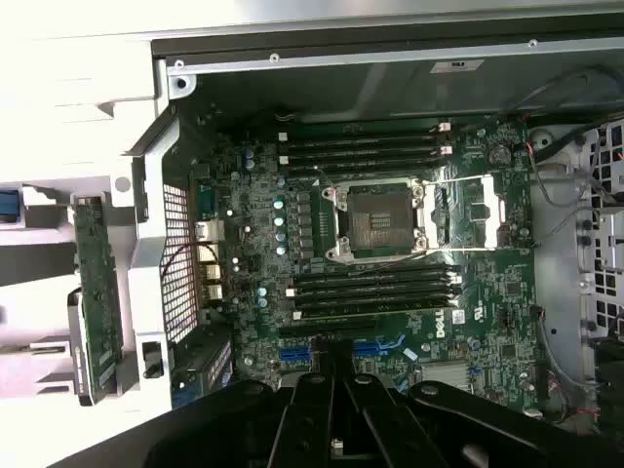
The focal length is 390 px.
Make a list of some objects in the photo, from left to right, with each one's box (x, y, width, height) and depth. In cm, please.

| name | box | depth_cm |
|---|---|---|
| green RAM module | [68, 197, 55, 209] | 29.8 |
| green motherboard | [191, 119, 348, 291] | 34.8 |

